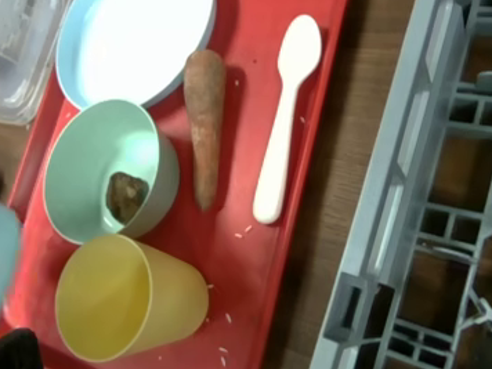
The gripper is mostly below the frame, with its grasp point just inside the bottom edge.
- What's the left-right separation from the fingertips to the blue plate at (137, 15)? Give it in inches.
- 4.6 inches to the left
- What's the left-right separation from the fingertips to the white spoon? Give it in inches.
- 0.8 inches to the right
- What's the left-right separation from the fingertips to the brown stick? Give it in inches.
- 1.5 inches to the left
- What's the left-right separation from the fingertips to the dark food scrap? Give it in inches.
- 4.1 inches to the left
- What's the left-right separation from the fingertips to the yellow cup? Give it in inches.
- 3.5 inches to the left
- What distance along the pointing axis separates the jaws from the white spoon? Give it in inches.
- around 9.9 inches
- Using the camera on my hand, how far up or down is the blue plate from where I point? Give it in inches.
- 1.7 inches up
